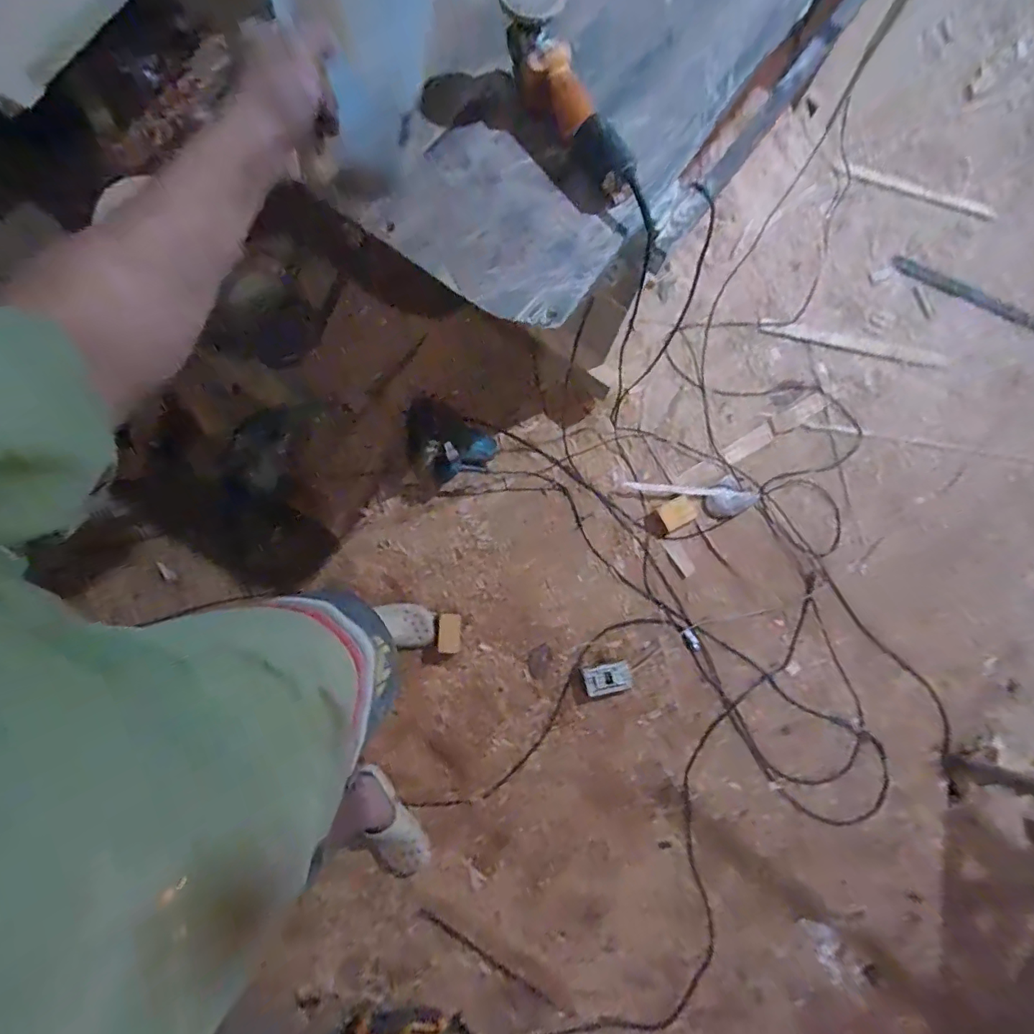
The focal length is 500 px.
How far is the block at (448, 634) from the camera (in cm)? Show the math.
Edge pixels: (450, 613), (447, 655)
Physical size ≈ 11.4 cm
Apparent size = √((450 − 447)² + (655 − 613)²) = 42 px
Depth = focal length × physical size / apparent size = 500 × 11.4 / 42 = 135.7 cm
